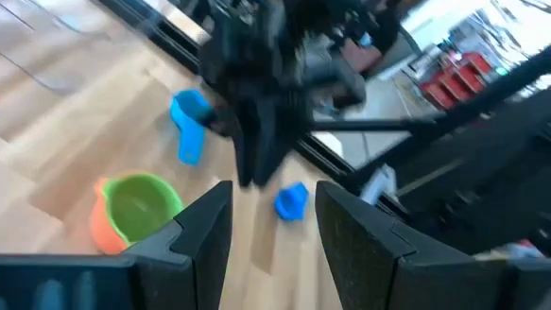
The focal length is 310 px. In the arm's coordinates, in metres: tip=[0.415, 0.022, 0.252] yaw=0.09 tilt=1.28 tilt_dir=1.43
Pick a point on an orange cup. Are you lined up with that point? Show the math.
Orange cup: pixel (100, 229)
Going straight down, the gripper lands: below the image
Gap right in the image: about -0.026 m
Gap up in the image: about 0.093 m
Image right, in the arm's axes = (cos(yaw), sin(yaw)) = (cos(0.09), sin(0.09)) = (0.996, 0.090)
Image up, in the arm's axes = (-sin(yaw), cos(yaw)) = (-0.090, 0.996)
Move = gap right * image right + gap up * image up = -0.026 * (0.996, 0.090) + 0.093 * (-0.090, 0.996) = (-0.034, 0.090) m
Target = tip + move = (0.415, 0.022) + (-0.034, 0.090) = (0.381, 0.112) m
Length of the move = sqrt((-0.034)^2 + 0.090^2) = 0.096 m
Lined up (within 0.02 m)? 0.096 >= 0.02, so no
